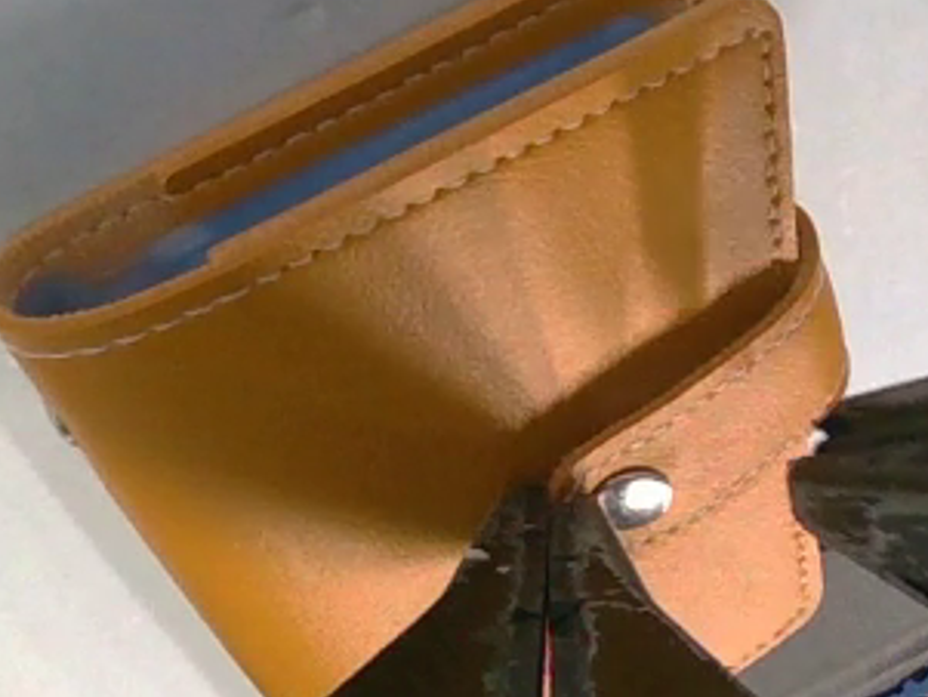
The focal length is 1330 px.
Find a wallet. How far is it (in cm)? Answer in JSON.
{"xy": [451, 288], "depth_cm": 12.3}
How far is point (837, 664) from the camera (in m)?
0.243
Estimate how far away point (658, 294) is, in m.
0.137
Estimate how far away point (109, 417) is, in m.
0.115
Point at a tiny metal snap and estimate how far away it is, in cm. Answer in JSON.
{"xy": [633, 494], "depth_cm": 14.7}
